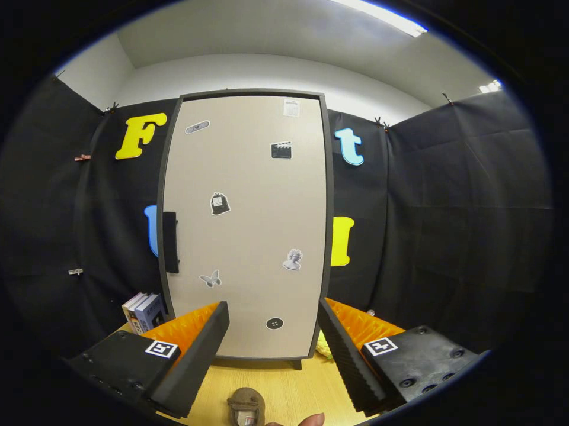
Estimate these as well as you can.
est. distance the surface at [345, 242] to the surface at [274, 126] (cm) = 83.8
closer to camera (the surface at [377, 151] vs the surface at [306, 234]) = surface at [306, 234]
more remote of the surface at [345, 242] and the surface at [296, 332] = surface at [345, 242]
the surface at [322, 231] z distance from camera (cm) = 39.4
Euclidean distance the surface at [322, 231] to the surface at [306, 234] (cm) = 3.4
